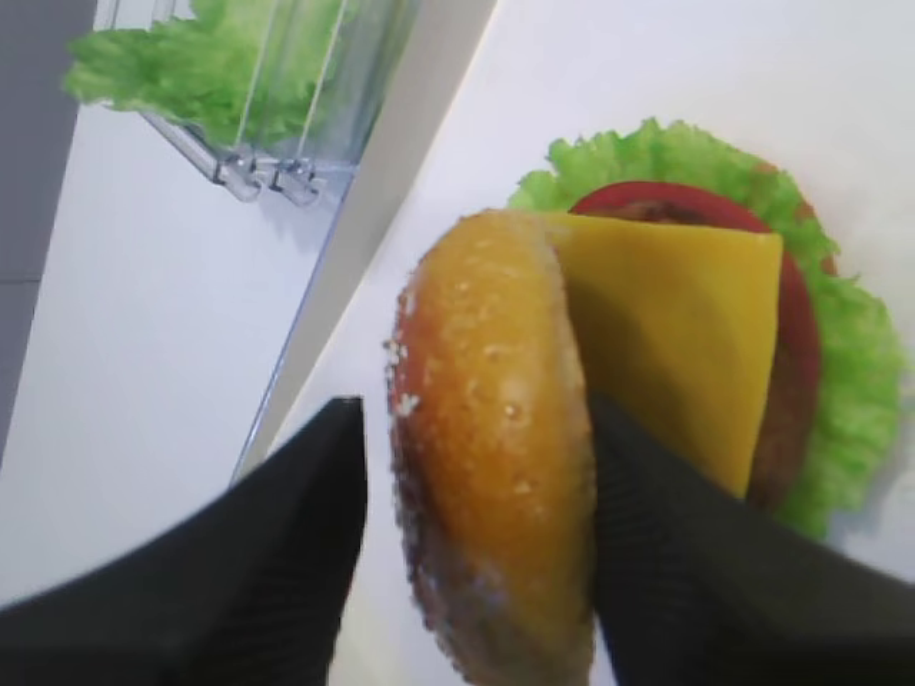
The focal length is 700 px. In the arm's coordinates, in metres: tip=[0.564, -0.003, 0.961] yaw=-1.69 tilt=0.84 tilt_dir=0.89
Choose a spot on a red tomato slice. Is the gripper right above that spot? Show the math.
Red tomato slice: at (694, 206)
Where the gripper would land: (464, 472)
Gap right in the image ≈ 0.011 m
Gap up in the image ≈ 0.054 m
Image right, in the arm's axes = (cos(yaw), sin(yaw)) = (cos(-1.69), sin(-1.69)) = (-0.119, -0.993)
Image up, in the arm's axes = (-sin(yaw), cos(yaw)) = (0.993, -0.119)
Move = gap right × image right + gap up × image up = 0.011 × (-0.119, -0.993) + 0.054 × (0.993, -0.119) = (0.052, -0.017) m
Target = tip + move = (0.564, -0.003) + (0.052, -0.017) = (0.616, -0.020) m
Length of the move = √(0.052² + (-0.017)²) = 0.055 m
Lined up (within 0.02 m)? 0.055 ≥ 0.02, so no
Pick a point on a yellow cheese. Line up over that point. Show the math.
Yellow cheese: at (672, 303)
Where the gripper would land: (464, 472)
Gap right in the image ≈ 0.016 m
Gap up in the image ≈ 0.030 m
Image right, in the arm's axes = (cos(yaw), sin(yaw)) = (cos(-1.69), sin(-1.69)) = (-0.119, -0.993)
Image up, in the arm's axes = (-sin(yaw), cos(yaw)) = (0.993, -0.119)
Move = gap right × image right + gap up × image up = 0.016 × (-0.119, -0.993) + 0.030 × (0.993, -0.119) = (0.028, -0.019) m
Target = tip + move = (0.564, -0.003) + (0.028, -0.019) = (0.592, -0.022) m
Length of the move = √(0.028² + (-0.019)²) = 0.034 m
Lined up already (within 0.02 m)? 0.034 ≥ 0.02, so no
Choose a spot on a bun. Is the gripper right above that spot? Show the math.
Bun: at (491, 432)
Where the gripper would land: (464, 472)
Gap right in the image ≈ 0.018 m
Gap up in the image ≈ 0.010 m
Image right, in the arm's axes = (cos(yaw), sin(yaw)) = (cos(-1.69), sin(-1.69)) = (-0.119, -0.993)
Image up, in the arm's axes = (-sin(yaw), cos(yaw)) = (0.993, -0.119)
Move = gap right × image right + gap up × image up = 0.018 × (-0.119, -0.993) + 0.010 × (0.993, -0.119) = (0.008, -0.019) m
Target = tip + move = (0.564, -0.003) + (0.008, -0.019) = (0.572, -0.022) m
Length of the move = √(0.008² + (-0.019)²) = 0.021 m
Lined up (within 0.02 m)? 0.021 ≥ 0.02, so no
